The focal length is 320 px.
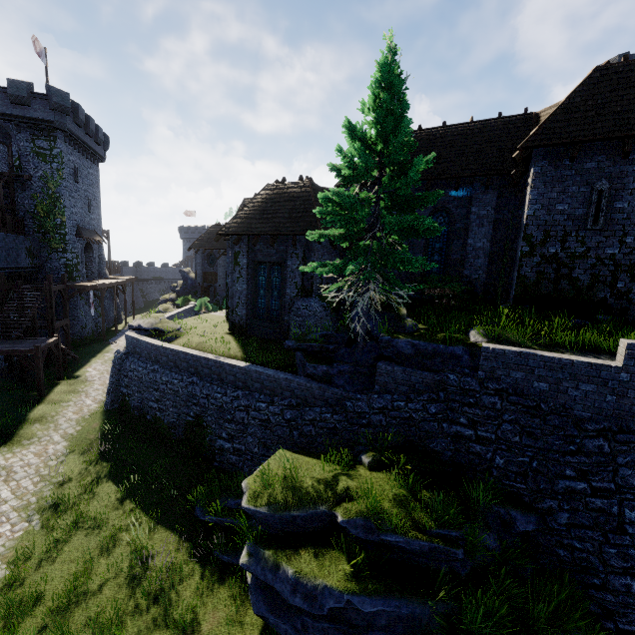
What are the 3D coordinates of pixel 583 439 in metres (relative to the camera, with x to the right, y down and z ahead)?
(6.69, 3.07, 8.01)

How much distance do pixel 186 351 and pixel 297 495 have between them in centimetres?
968

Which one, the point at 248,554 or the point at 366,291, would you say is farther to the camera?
the point at 366,291

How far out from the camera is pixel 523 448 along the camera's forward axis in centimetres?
855

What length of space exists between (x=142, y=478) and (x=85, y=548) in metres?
3.11

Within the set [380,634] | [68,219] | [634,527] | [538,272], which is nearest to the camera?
[380,634]

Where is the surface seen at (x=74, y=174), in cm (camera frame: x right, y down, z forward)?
(-2441, -1438, 3213)

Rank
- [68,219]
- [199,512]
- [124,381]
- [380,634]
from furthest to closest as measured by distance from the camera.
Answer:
1. [68,219]
2. [124,381]
3. [199,512]
4. [380,634]

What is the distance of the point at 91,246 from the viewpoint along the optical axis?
36.4 metres

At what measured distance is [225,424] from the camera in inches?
530

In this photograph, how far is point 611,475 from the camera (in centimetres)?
773

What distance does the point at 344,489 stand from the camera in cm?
801

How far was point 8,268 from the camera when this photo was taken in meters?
25.2

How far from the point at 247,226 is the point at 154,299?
201 ft

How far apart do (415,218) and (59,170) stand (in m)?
35.2

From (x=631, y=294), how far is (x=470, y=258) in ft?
20.0

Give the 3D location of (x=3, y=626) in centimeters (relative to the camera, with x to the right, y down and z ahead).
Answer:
(-780, 767, 795)

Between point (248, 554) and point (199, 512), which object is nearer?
point (248, 554)

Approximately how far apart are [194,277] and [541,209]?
40.5 metres

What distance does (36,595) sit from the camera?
337 inches

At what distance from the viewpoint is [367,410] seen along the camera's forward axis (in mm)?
10628

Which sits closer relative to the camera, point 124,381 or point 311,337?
point 311,337

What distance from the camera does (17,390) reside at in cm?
1993
